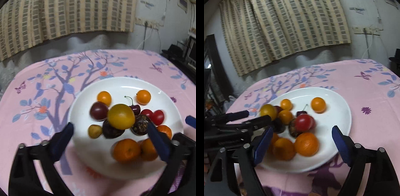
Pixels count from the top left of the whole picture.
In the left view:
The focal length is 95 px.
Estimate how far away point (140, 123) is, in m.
0.169
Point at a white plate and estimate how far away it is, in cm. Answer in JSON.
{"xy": [127, 84], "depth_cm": 27.1}
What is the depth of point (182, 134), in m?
0.083
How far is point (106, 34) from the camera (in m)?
0.757
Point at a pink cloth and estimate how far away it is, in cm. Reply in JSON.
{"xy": [35, 119], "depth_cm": 18.5}
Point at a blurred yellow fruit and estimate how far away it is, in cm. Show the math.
Location: (121, 116)
Edges: (114, 105), (126, 129)
Apparent size = sqrt((126 - 114)^2 + (129 - 105)^2) = 27 px
Actual size: about 3.8 cm
Depth = focal length * actual size / apparent size = 95 * 3.8 / 27 = 13.4 cm
